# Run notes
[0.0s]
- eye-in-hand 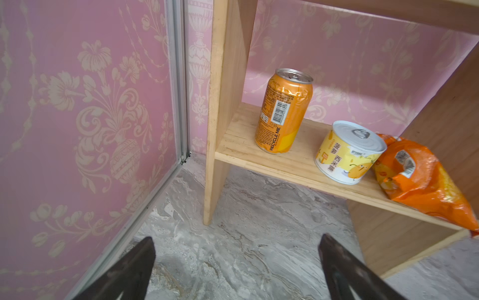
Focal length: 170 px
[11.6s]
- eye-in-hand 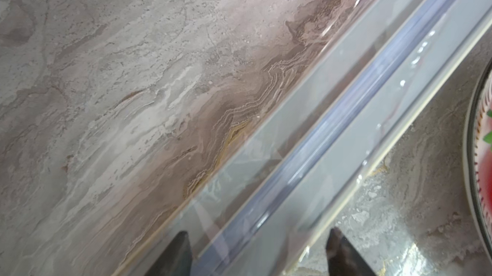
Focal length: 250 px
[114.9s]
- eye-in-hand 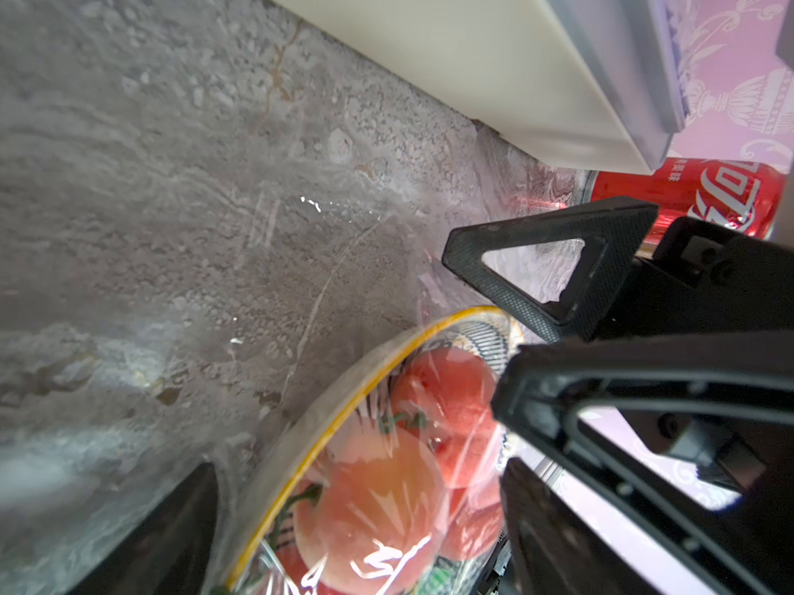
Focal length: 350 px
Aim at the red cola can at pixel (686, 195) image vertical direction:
up
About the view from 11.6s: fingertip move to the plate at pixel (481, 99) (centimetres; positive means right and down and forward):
[12.1, -2.9, 5.9]
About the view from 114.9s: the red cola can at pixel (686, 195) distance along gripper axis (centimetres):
19.2
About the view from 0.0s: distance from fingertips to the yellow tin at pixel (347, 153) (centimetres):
20.6
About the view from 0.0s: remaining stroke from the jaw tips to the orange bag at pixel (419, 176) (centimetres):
11.2
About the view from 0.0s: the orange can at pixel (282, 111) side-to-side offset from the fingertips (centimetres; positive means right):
6.1
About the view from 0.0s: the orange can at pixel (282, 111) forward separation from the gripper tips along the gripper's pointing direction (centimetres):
16.1
